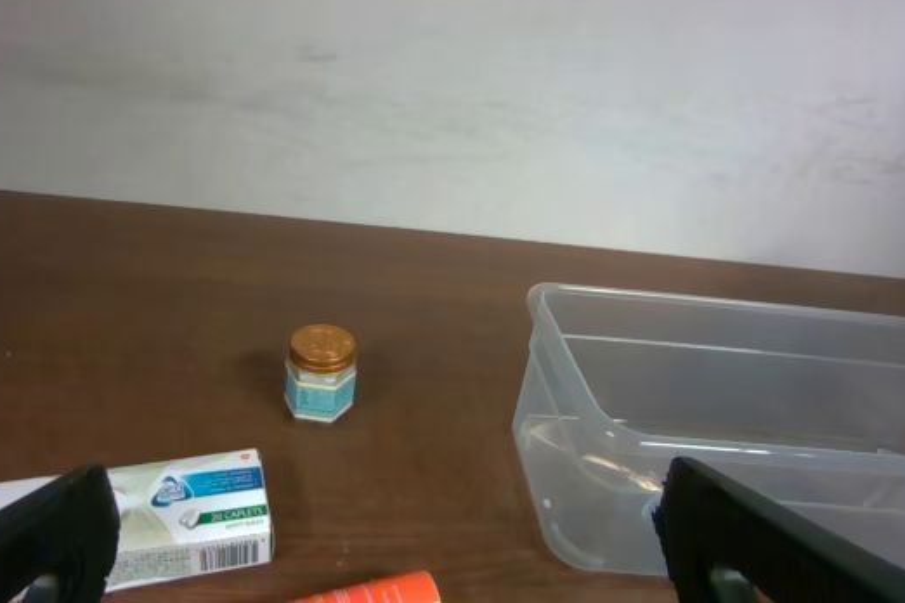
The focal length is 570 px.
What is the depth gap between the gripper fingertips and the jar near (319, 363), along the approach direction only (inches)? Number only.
8.2

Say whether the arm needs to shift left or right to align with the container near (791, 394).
right

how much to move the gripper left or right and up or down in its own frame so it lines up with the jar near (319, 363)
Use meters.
left 0.043 and down 0.111

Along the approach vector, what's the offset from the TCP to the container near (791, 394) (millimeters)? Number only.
235

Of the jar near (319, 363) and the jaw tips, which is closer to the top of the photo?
the jar near (319, 363)

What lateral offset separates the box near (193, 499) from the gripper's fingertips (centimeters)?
left 9.3

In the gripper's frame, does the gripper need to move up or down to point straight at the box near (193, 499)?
down

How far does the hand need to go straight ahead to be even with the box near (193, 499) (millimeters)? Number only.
121

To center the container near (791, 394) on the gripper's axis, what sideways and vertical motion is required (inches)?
right 10.5 and down 6.0

